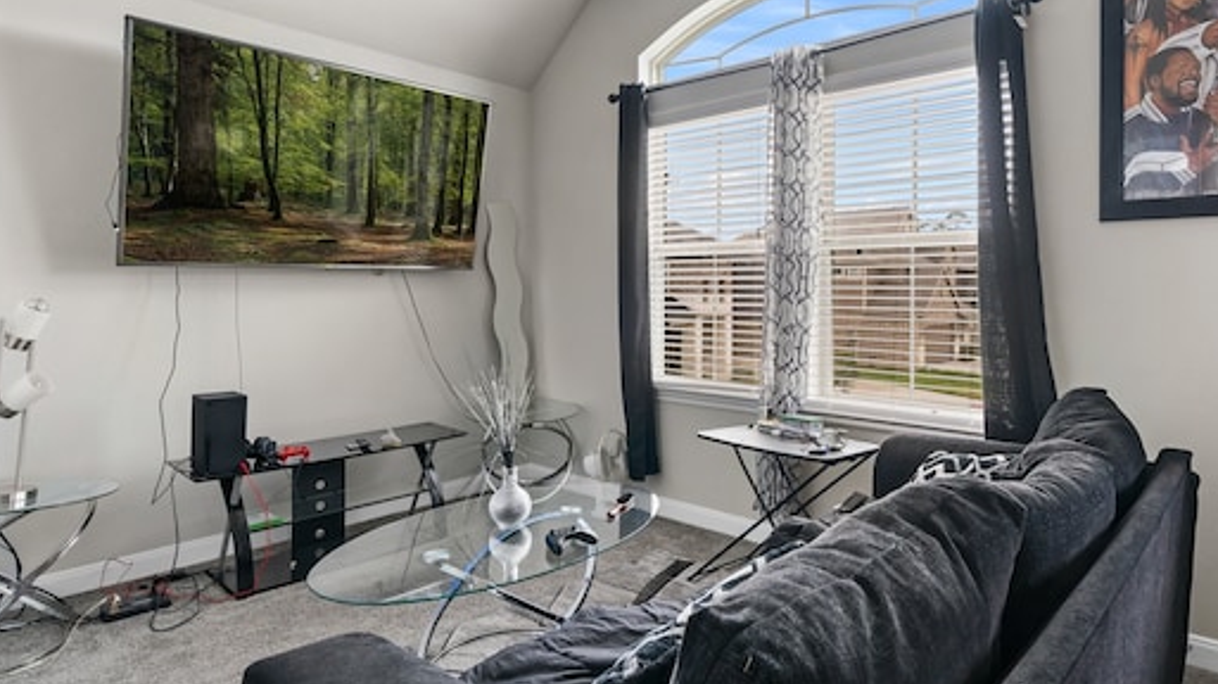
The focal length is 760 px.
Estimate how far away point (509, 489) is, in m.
2.50
